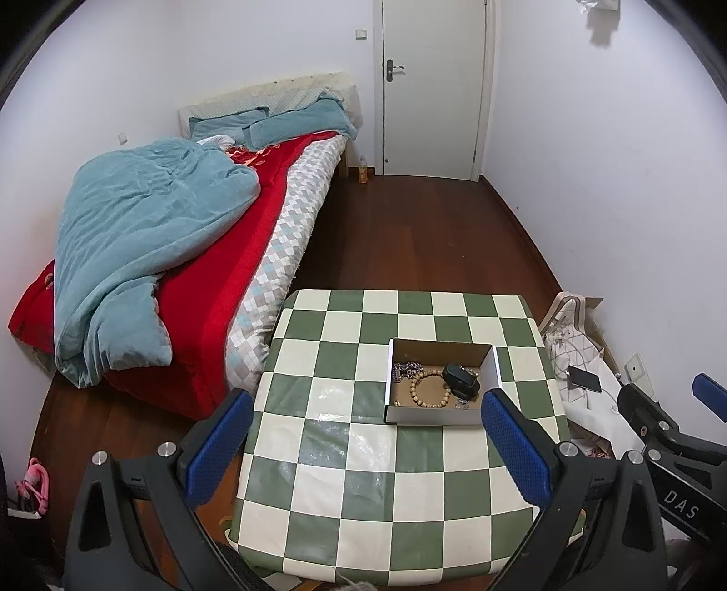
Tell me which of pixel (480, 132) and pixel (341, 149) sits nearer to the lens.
pixel (341, 149)

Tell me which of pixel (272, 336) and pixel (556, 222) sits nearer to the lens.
pixel (272, 336)

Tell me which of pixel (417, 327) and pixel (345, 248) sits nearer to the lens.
pixel (417, 327)

